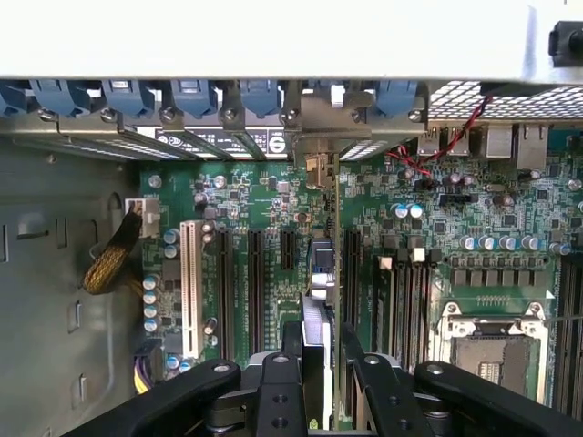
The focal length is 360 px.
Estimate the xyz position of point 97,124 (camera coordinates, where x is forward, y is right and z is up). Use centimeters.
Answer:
(11.8, -6.4, 3.3)

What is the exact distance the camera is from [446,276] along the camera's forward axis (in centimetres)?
23.4

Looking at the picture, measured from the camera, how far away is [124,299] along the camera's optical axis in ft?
0.726

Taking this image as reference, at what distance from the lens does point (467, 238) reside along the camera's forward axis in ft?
0.730

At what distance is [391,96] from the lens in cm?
10.5

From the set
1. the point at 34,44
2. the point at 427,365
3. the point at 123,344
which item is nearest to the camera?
the point at 34,44

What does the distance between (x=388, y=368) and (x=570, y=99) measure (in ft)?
0.447

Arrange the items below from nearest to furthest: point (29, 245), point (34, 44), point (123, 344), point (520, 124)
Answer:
point (34, 44), point (29, 245), point (520, 124), point (123, 344)

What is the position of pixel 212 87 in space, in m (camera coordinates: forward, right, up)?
(0.108, -0.024, 0.041)

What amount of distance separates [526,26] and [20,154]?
168mm

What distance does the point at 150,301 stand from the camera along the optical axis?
0.740ft

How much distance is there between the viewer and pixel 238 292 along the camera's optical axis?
0.234m

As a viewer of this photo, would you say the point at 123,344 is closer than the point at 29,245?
No

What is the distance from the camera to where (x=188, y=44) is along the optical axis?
75 mm

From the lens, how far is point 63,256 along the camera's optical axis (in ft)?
0.545

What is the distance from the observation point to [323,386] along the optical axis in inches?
4.89

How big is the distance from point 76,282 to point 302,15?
16.6cm

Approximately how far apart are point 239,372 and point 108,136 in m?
0.091

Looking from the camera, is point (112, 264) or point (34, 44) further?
point (112, 264)

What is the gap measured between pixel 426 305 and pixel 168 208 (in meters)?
0.177

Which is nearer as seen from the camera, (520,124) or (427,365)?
(427,365)

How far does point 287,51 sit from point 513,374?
0.260 m

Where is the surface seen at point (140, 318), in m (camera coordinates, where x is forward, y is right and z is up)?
(0.239, -0.100, -0.064)
